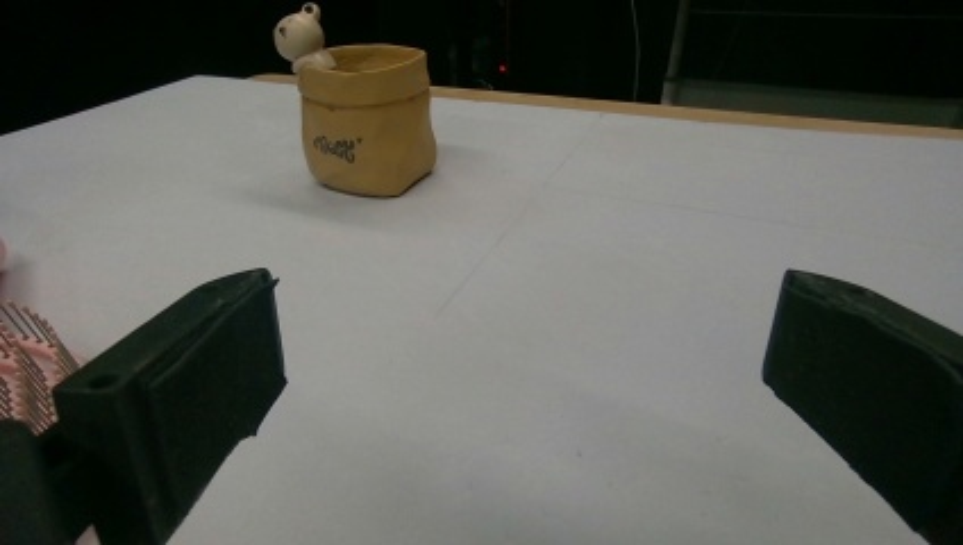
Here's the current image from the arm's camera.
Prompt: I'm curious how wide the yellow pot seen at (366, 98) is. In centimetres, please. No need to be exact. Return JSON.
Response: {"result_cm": 8}

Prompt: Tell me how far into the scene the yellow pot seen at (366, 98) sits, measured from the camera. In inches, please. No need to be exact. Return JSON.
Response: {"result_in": 11}

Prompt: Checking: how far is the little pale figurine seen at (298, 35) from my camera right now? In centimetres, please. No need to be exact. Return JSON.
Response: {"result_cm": 27}

